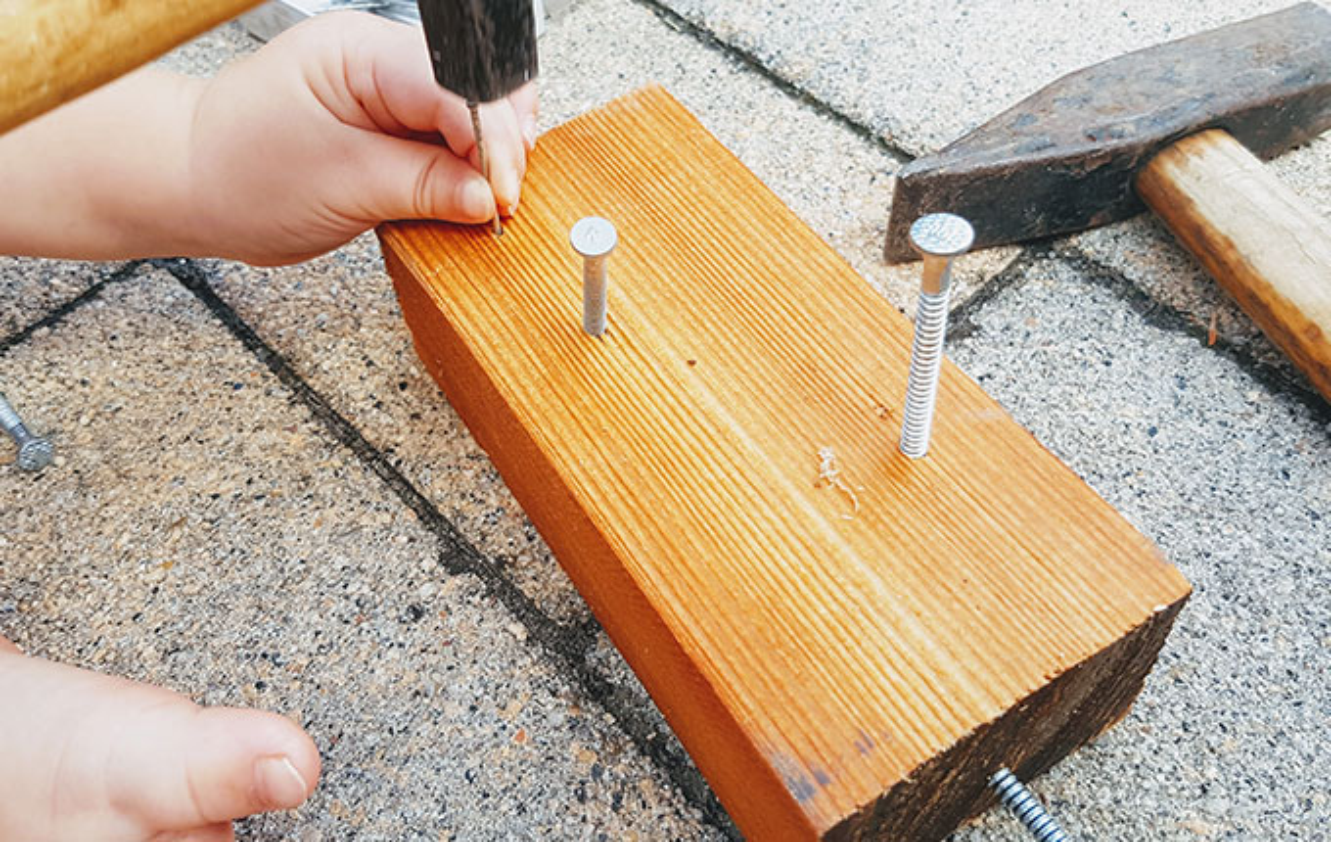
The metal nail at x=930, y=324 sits 389 mm from the camera.
